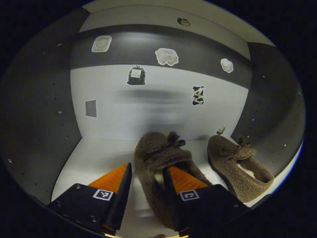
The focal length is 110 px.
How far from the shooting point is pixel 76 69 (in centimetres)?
14.8

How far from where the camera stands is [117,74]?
0.573 ft

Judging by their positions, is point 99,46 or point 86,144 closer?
point 99,46

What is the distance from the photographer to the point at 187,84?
20.6 centimetres

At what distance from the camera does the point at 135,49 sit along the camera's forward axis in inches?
6.09

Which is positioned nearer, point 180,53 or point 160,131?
point 180,53

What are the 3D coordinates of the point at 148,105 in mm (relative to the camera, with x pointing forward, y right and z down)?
(218, -21, -33)

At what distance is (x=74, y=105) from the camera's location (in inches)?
7.35

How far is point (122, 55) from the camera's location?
156 millimetres

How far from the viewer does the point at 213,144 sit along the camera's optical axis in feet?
0.67

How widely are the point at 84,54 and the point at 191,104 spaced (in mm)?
268

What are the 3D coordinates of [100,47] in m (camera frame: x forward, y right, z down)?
(0.138, -0.107, -0.160)

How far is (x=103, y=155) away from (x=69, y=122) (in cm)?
11.4

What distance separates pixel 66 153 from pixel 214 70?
0.39 metres

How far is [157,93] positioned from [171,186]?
0.598ft

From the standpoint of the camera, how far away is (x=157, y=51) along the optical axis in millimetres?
163

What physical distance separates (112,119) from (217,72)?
27.3 centimetres

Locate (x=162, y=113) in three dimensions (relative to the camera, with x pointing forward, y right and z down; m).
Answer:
(0.233, 0.009, -0.014)

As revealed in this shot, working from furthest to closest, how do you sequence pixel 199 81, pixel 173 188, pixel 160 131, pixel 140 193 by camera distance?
pixel 160 131 > pixel 199 81 > pixel 140 193 > pixel 173 188

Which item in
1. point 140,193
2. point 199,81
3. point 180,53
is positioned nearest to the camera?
point 140,193

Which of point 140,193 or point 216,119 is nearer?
point 140,193

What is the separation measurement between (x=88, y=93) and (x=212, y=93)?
0.28m

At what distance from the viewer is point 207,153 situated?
9.32 inches
